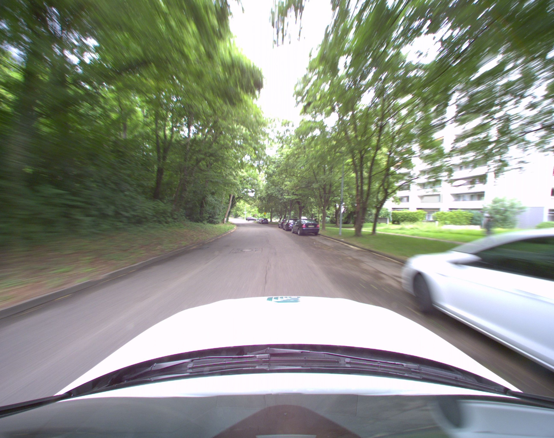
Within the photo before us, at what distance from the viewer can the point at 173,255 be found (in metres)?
8.76

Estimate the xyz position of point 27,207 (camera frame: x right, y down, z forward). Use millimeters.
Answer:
(-6915, -279, 5666)

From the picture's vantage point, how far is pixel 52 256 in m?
5.35

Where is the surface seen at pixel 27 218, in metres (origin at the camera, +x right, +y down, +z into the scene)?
(-6.57, 0.01, 5.38)

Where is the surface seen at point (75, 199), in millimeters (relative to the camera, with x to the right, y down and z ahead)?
(-7046, -606, 7113)

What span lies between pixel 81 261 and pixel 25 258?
100 cm

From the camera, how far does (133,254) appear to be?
7.33 metres

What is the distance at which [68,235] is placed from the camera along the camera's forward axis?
21.6 ft

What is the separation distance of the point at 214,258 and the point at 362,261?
5.37 meters

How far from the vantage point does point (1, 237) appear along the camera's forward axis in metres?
4.88

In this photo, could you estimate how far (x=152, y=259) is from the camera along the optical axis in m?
7.23

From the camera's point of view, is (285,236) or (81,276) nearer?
(81,276)

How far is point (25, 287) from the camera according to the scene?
4.00 m

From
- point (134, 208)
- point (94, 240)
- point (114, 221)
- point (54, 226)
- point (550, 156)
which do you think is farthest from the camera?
point (550, 156)

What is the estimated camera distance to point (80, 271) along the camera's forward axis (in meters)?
5.15

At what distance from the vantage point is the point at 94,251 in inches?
255

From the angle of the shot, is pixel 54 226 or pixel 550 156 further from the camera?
pixel 550 156

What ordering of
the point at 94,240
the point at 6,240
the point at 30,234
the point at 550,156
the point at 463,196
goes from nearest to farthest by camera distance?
the point at 6,240 → the point at 30,234 → the point at 94,240 → the point at 550,156 → the point at 463,196

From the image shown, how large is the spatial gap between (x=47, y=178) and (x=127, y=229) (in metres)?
3.12

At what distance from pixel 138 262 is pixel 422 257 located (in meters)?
7.70

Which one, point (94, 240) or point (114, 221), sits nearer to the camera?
point (94, 240)

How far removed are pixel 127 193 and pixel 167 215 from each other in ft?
8.08

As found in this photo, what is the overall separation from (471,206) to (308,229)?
33880mm
